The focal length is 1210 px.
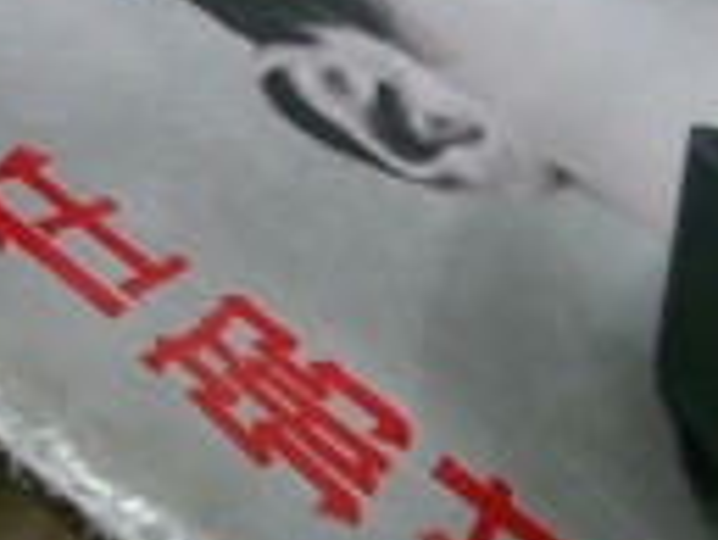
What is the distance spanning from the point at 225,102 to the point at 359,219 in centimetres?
1.5

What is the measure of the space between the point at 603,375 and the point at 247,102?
0.035m

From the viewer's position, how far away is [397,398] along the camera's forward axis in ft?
0.286

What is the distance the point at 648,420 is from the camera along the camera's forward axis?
0.325 feet

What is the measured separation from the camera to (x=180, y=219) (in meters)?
0.089

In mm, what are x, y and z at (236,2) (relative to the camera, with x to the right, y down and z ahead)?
(-11, -24, 105)

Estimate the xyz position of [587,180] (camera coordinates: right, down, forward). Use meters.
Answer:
(0.019, -0.008, 0.108)

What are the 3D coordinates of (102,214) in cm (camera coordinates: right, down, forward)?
(-1.8, -0.4, 8.5)

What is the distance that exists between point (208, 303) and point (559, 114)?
0.042 m

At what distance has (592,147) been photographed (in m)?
0.110

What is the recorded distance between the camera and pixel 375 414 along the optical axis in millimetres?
84

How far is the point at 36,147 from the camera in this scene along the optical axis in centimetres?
8.7

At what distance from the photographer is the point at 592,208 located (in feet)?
0.350

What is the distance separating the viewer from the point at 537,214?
0.344ft

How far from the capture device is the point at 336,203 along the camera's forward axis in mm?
98
